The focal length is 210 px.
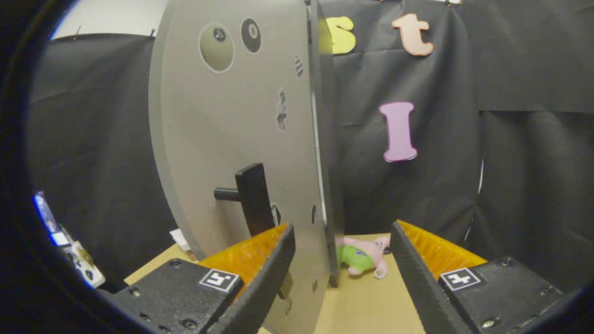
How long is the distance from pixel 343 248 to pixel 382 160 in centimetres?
51.8

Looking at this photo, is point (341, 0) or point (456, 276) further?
point (341, 0)

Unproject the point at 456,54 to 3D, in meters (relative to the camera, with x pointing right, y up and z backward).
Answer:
(0.739, 0.603, -0.652)

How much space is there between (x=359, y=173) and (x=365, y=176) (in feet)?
0.107

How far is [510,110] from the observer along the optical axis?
45.8 cm

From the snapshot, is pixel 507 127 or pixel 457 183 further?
pixel 457 183

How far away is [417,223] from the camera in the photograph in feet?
3.142

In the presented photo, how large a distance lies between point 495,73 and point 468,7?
1.432ft

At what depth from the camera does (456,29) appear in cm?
58.9

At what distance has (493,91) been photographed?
1.741 feet

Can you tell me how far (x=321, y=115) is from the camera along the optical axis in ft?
1.430

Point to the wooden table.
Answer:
(356,317)

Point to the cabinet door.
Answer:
[238, 120]

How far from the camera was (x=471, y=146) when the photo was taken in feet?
2.438

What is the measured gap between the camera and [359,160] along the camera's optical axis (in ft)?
3.189

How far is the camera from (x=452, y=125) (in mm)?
764

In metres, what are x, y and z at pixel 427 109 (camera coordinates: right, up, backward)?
(0.585, 0.291, -0.796)

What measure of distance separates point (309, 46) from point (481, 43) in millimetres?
829
